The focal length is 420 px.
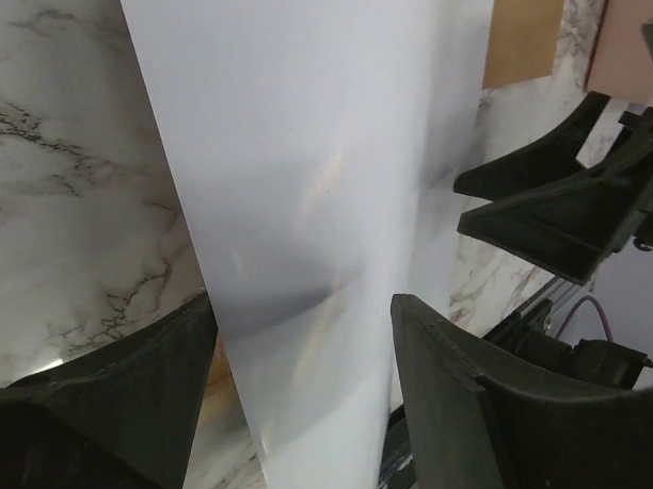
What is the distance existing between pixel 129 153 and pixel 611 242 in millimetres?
256

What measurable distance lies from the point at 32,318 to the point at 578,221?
0.28 metres

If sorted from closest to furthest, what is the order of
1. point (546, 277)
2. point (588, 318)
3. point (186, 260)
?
1. point (186, 260)
2. point (546, 277)
3. point (588, 318)

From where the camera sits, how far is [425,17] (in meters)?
0.25

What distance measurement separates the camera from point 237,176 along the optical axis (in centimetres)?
16.2

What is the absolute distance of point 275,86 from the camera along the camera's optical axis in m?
0.17

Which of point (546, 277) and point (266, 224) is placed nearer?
point (266, 224)

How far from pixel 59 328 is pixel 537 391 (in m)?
0.18

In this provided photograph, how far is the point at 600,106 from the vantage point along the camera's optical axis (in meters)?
0.30

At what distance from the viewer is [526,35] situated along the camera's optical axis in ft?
1.18

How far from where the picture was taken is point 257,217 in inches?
6.74

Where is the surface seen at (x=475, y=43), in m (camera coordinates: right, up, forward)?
(0.110, 0.149, 0.308)

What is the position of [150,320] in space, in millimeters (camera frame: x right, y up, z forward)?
(-85, -37, 200)

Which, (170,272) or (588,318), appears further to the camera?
(588,318)

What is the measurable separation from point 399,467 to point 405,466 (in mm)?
13

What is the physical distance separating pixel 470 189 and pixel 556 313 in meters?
0.44

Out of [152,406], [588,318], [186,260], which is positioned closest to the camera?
[152,406]

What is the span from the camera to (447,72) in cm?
29.4

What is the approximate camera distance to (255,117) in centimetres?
16.6

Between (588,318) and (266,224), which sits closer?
(266,224)

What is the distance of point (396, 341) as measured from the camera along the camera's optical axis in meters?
0.14

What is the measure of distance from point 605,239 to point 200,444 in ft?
0.87

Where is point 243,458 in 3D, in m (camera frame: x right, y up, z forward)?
(-0.055, -0.143, 0.275)
